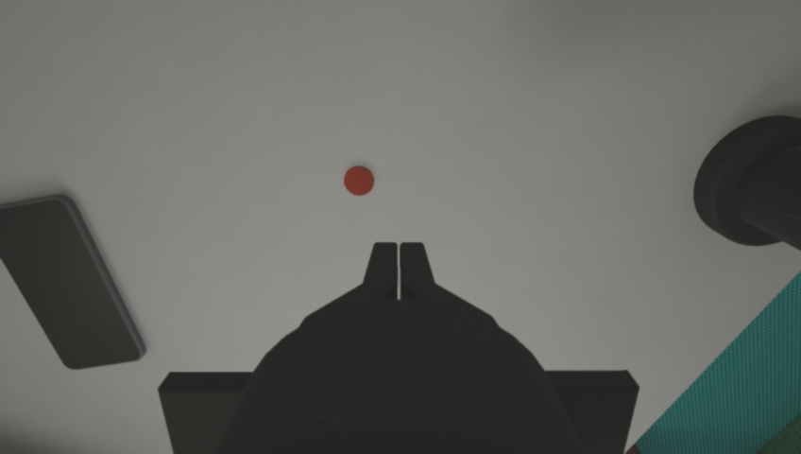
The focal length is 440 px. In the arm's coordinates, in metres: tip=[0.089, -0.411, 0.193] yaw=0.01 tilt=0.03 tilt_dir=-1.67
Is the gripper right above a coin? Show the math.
Coin: at (359, 181)
Where the gripper would land: (399, 156)
Offset right in the image ≈ -0.028 m
Offset up in the image ≈ -0.018 m
Image right, in the arm's axes = (cos(yaw), sin(yaw)) = (cos(0.01), sin(0.01)) = (1.000, 0.010)
Image up, in the arm's axes = (-sin(yaw), cos(yaw)) = (-0.010, 1.000)
Move = offset right × image right + offset up × image up = -0.028 × (1.000, 0.010) + (-0.018) × (-0.010, 1.000) = (-0.028, -0.018) m
Goal = tip + move = (0.089, -0.411) + (-0.028, -0.018) = (0.061, -0.429) m
Distance to move = √((-0.028)² + (-0.018)²) = 0.033 m
Lined up (within 0.02 m)? 0.033 ≥ 0.02, so no
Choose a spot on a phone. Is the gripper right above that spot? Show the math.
Phone: at (67, 283)
Where the gripper would land: (399, 156)
Offset right in the image ≈ -0.255 m
Offset up in the image ≈ -0.096 m
Image right, in the arm's axes = (cos(yaw), sin(yaw)) = (cos(0.01), sin(0.01)) = (1.000, 0.010)
Image up, in the arm's axes = (-sin(yaw), cos(yaw)) = (-0.010, 1.000)
Move = offset right × image right + offset up × image up = -0.255 × (1.000, 0.010) + (-0.096) × (-0.010, 1.000) = (-0.254, -0.099) m
Goal = tip + move = (0.089, -0.411) + (-0.254, -0.099) = (-0.165, -0.510) m
Distance to move = √((-0.254)² + (-0.099)²) = 0.273 m
Lined up (within 0.02 m)? 0.273 ≥ 0.02, so no
